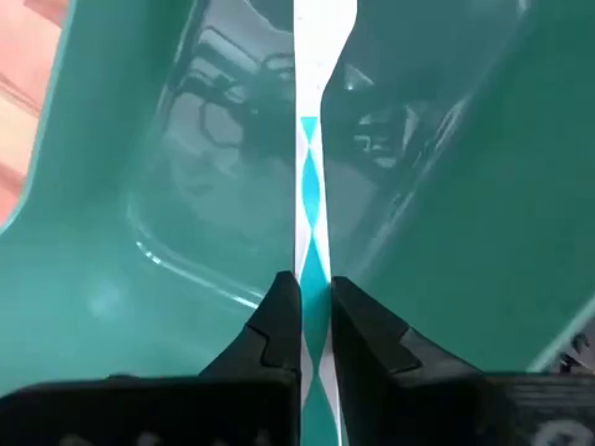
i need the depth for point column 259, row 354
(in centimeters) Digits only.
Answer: 6.4
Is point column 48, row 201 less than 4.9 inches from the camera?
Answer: No.
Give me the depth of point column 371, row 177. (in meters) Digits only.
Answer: 0.223
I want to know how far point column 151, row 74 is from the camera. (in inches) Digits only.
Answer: 8.1
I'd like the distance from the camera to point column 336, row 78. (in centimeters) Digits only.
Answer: 20.8
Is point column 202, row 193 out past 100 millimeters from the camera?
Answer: Yes.
